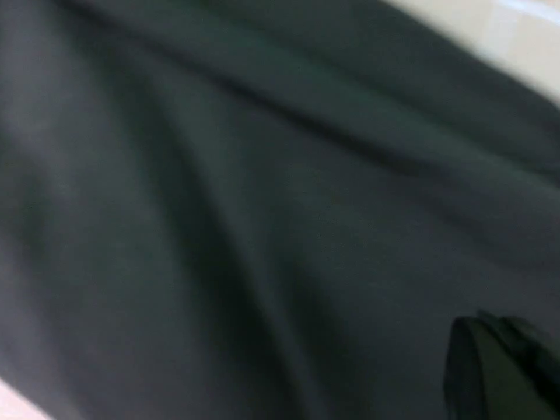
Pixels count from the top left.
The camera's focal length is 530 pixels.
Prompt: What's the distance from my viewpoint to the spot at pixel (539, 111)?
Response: roughly 21.1 cm

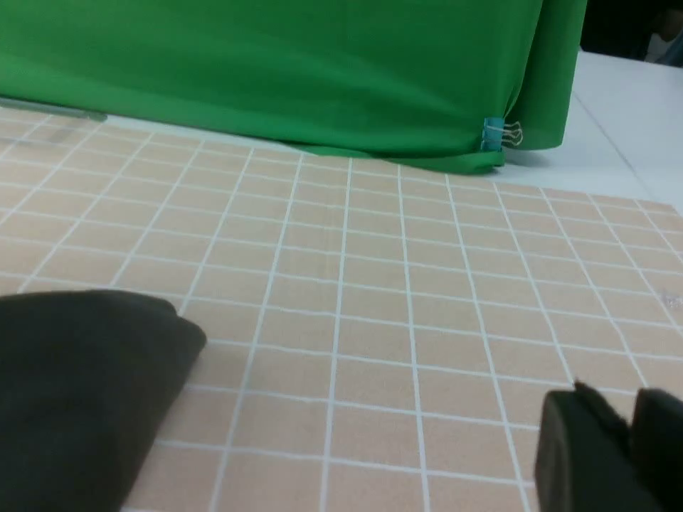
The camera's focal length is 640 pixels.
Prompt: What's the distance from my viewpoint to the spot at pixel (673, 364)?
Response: roughly 39.0 cm

